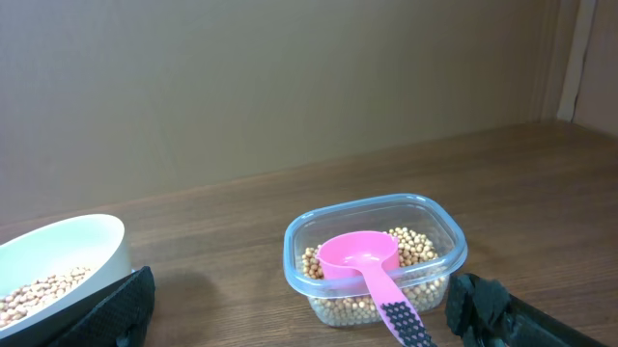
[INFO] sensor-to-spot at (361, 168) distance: 58.2 centimetres
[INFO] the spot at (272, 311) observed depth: 32.3 centimetres
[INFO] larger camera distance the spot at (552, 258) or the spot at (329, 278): The spot at (552, 258)
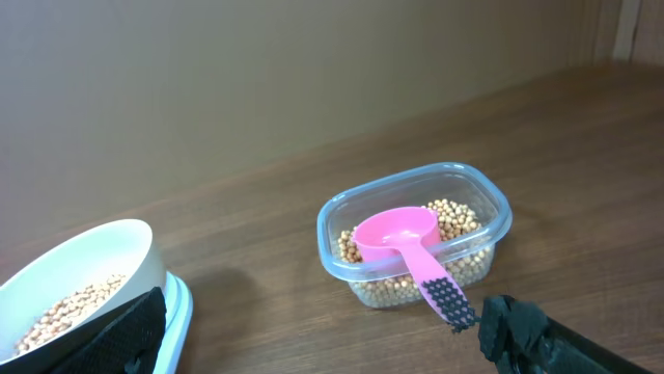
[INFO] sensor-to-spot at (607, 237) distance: 29.7 centimetres
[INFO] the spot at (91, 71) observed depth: 53.0 centimetres
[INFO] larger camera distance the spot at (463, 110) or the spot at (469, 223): The spot at (463, 110)
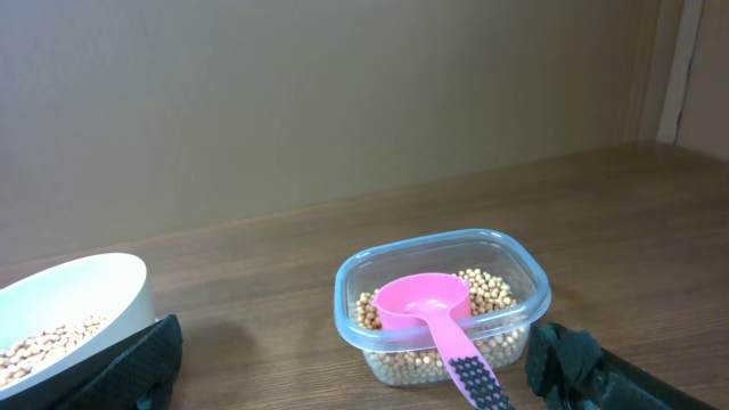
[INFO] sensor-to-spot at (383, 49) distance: 54.2 centimetres
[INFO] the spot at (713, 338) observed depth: 28.0 centimetres
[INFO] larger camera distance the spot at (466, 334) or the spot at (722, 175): The spot at (722, 175)
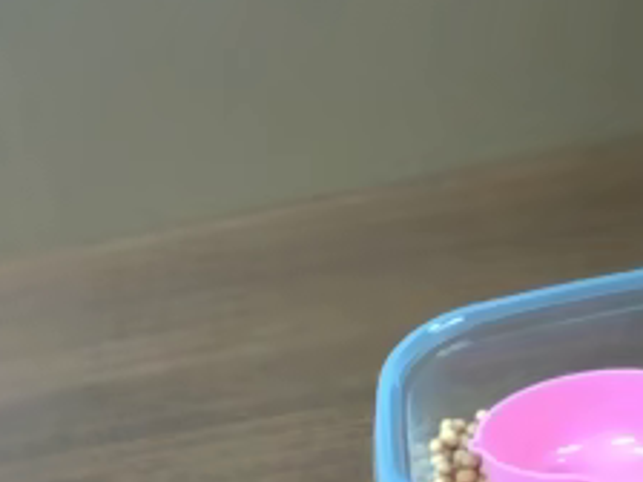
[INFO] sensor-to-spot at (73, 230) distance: 66.4 centimetres
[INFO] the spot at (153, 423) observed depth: 45.8 centimetres
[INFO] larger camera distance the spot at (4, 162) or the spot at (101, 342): The spot at (4, 162)
